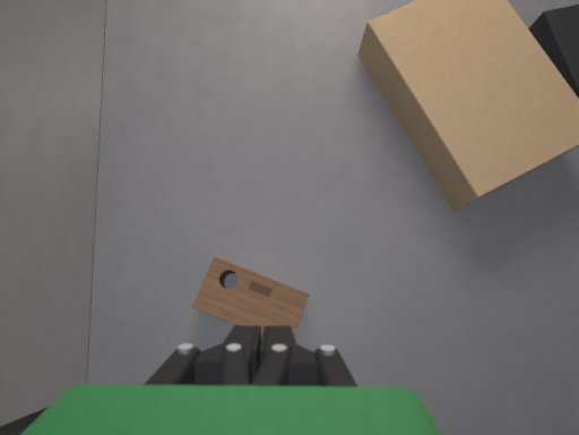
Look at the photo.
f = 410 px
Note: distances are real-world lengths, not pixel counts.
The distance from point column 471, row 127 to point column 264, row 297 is 247 millimeters.
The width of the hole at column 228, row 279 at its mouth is 17 millimeters.
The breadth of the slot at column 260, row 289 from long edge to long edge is 8 millimeters.
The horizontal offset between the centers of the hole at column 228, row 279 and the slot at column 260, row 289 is 30 millimeters.
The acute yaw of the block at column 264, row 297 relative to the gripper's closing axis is 21°.
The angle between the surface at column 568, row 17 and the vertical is 90°.
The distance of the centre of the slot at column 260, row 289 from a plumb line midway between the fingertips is 34 millimeters.
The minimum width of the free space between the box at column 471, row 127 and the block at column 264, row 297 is 173 millimeters.
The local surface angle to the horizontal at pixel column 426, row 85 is 0°.
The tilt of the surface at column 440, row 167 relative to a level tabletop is 90°.
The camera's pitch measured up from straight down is 13°.
